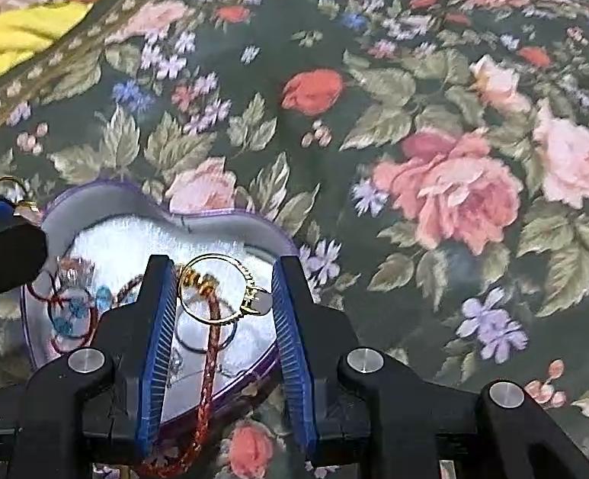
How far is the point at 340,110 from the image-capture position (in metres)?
0.202

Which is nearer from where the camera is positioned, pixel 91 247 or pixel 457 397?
pixel 457 397

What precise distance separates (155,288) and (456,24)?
255 millimetres

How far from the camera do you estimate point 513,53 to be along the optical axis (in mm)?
264

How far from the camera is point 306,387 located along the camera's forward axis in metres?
0.082

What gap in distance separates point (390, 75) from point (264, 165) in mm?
73

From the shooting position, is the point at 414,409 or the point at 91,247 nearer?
the point at 414,409

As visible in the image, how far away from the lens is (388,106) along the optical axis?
198 mm

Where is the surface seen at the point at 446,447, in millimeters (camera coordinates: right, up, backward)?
(27, -37, -74)

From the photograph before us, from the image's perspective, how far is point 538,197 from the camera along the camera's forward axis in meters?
0.184

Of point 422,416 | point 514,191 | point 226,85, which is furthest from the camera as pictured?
point 226,85

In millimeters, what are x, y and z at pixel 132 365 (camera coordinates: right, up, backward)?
(-29, -24, -81)

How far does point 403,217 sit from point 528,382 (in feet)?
0.266

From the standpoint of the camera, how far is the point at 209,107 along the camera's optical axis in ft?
0.737

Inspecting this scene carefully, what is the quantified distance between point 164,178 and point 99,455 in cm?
16.0

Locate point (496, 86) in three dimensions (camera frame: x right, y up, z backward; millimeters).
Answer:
(102, 70, -209)

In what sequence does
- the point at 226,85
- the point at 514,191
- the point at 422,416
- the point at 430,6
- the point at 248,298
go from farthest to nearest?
the point at 430,6
the point at 226,85
the point at 514,191
the point at 248,298
the point at 422,416

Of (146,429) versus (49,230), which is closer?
(146,429)

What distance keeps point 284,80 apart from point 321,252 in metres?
0.089

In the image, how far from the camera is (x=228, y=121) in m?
0.218

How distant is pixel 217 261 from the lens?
0.547 ft

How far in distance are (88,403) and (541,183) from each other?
0.626 feet

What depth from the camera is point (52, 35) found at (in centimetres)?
35.4
